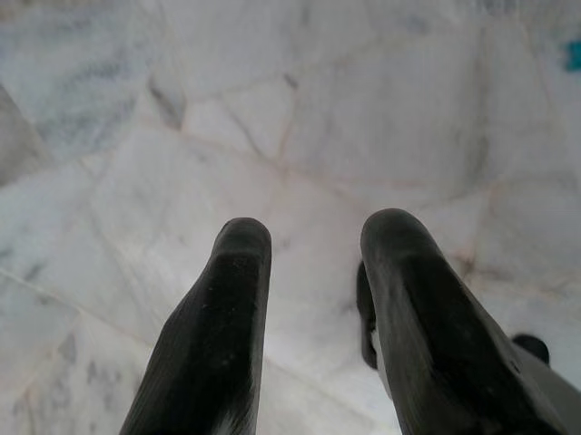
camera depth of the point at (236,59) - 69.3 cm
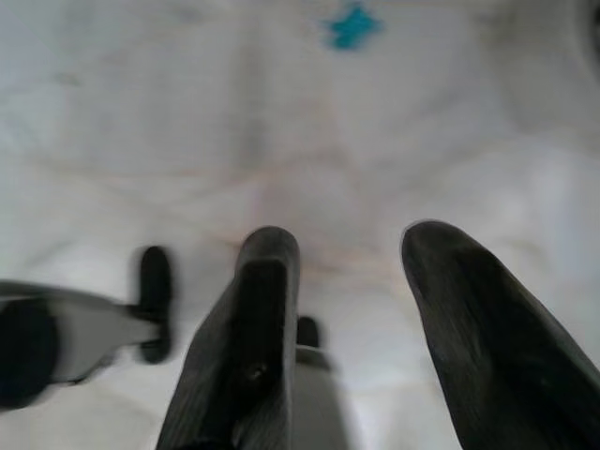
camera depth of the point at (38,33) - 77.8 cm
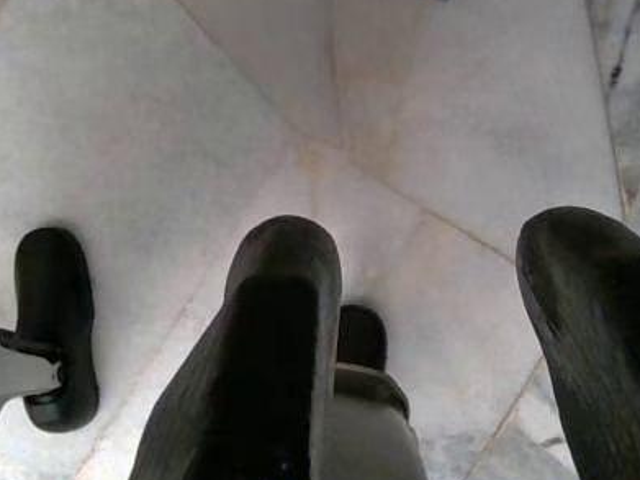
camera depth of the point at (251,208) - 64.8 cm
